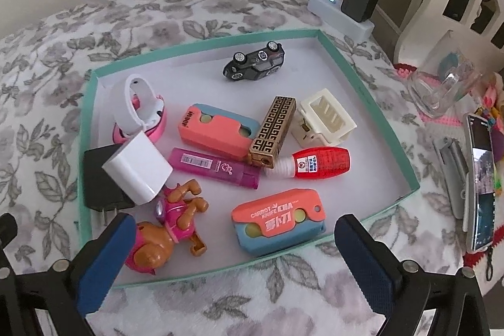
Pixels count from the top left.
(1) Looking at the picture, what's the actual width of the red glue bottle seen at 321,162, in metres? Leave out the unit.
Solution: 0.026
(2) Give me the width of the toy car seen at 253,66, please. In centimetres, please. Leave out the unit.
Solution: 3.0
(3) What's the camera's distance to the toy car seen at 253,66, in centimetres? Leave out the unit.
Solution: 24.2
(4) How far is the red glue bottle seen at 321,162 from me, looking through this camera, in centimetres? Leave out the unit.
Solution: 19.2
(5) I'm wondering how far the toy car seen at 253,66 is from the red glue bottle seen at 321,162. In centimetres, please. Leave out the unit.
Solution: 12.2
